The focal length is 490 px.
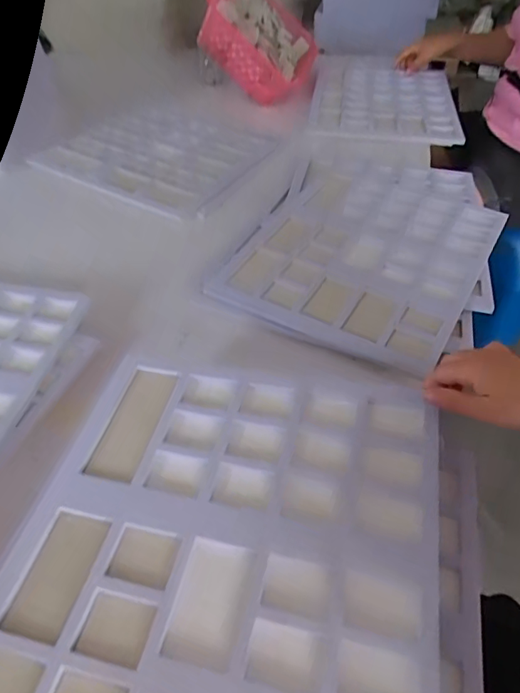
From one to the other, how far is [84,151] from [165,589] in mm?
970

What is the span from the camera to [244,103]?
126.1cm

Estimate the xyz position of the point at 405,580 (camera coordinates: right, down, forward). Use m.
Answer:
(0.117, 0.188, 0.396)

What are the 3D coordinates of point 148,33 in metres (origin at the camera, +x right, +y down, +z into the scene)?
(-0.284, -0.800, 1.264)

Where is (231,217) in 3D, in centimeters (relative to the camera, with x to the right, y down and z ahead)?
(-5.3, -24.0, 92.1)

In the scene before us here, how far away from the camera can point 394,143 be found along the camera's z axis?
1.09 metres

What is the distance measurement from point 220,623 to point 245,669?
36mm

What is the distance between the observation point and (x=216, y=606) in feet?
1.26

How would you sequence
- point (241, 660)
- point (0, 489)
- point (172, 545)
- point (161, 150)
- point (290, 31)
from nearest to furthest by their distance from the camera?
point (241, 660) < point (172, 545) < point (0, 489) < point (161, 150) < point (290, 31)

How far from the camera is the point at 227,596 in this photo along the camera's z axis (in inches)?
15.26

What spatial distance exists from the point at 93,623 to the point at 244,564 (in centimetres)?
12.3

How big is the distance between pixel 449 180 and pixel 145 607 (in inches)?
36.19

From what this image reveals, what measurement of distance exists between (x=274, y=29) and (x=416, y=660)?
1447 mm

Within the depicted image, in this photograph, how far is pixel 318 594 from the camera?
389mm

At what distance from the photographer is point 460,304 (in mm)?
718

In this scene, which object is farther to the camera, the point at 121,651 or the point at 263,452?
the point at 263,452

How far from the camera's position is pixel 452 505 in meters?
0.48

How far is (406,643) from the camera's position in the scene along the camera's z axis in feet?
1.19

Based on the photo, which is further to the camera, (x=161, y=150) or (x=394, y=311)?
(x=161, y=150)

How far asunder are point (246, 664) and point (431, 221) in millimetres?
729

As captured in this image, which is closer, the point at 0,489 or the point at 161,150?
the point at 0,489

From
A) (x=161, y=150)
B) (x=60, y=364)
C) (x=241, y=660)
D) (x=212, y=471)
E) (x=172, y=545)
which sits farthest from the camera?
(x=161, y=150)

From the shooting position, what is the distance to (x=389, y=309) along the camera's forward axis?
0.71 m
